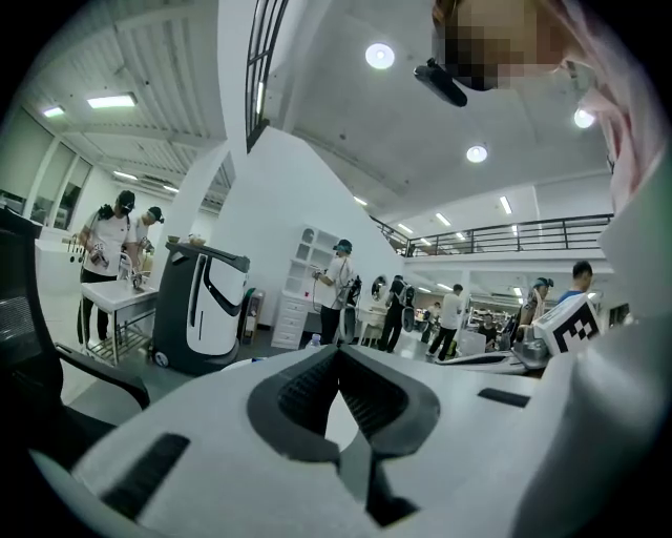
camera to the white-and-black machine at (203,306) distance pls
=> It's roughly 0.94 metres from the lens.
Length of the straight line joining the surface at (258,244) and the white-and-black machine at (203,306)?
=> Close to 1.52 metres.
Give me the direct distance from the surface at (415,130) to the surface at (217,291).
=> About 5.74 metres apart.
